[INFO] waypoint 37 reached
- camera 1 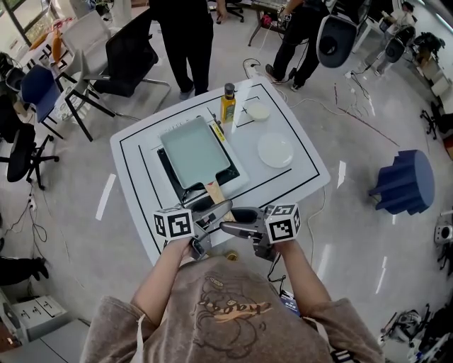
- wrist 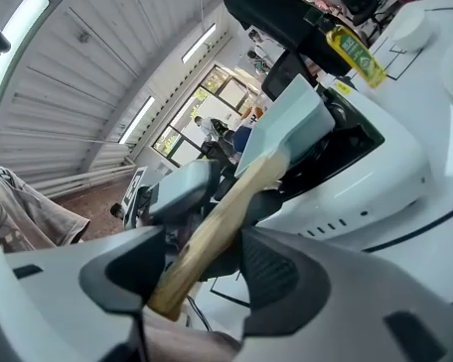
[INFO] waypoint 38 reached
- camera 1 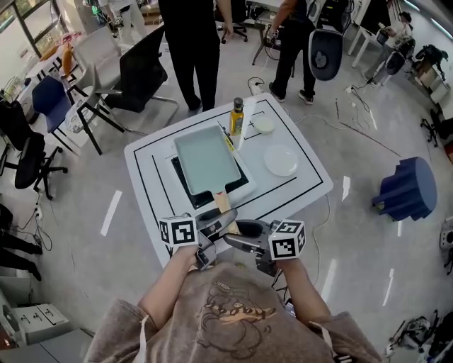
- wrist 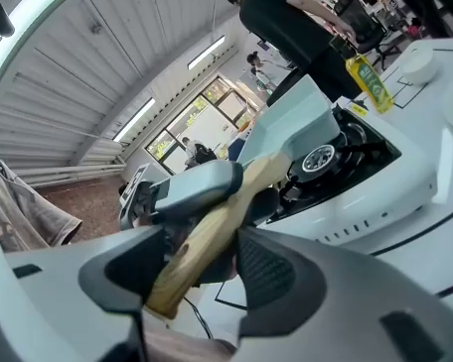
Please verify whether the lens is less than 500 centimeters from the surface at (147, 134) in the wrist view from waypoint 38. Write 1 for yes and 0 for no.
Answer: 1
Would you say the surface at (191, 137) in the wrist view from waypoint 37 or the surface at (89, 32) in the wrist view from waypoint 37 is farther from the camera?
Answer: The surface at (191, 137) in the wrist view from waypoint 37.
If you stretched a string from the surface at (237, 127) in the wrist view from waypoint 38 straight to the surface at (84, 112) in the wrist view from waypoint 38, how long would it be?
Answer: roughly 371 centimeters
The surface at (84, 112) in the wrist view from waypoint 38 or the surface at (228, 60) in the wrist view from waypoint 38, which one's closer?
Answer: The surface at (84, 112) in the wrist view from waypoint 38.
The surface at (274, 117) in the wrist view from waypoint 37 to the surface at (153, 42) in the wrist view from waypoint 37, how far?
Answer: 287 centimeters or so.
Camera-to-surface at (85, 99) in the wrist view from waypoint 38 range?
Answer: About 138 centimeters.
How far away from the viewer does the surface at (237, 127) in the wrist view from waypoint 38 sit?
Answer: Somewhere near 421 centimeters.
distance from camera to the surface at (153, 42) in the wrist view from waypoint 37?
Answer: About 165 centimeters.
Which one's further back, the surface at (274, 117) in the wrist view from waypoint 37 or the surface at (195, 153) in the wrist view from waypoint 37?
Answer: The more distant is the surface at (195, 153) in the wrist view from waypoint 37.
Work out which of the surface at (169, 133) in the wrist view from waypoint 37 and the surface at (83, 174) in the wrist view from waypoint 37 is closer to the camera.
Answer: The nearer one is the surface at (83, 174) in the wrist view from waypoint 37.
